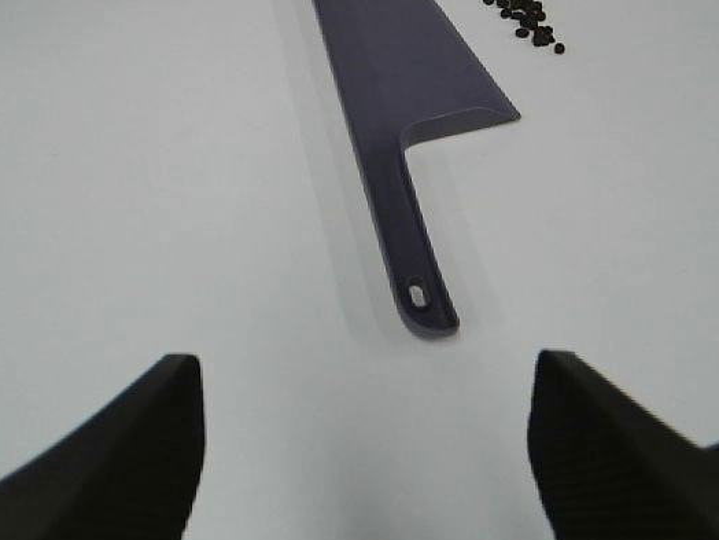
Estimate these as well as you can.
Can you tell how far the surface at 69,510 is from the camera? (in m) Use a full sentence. Looking through the camera, the surface at 69,510 is about 0.074 metres away.
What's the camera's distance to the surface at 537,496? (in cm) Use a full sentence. Measured from the camera, the surface at 537,496 is 34.4 centimetres away.
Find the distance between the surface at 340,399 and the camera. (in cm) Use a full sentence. From where the picture was taken, the surface at 340,399 is about 37.3 centimetres away.
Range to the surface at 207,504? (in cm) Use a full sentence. The depth of the surface at 207,504 is 35.1 centimetres.
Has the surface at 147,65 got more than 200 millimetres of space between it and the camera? yes
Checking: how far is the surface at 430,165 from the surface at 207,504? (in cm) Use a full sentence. Measured in 3D, the distance from the surface at 430,165 to the surface at 207,504 is 24.2 centimetres.
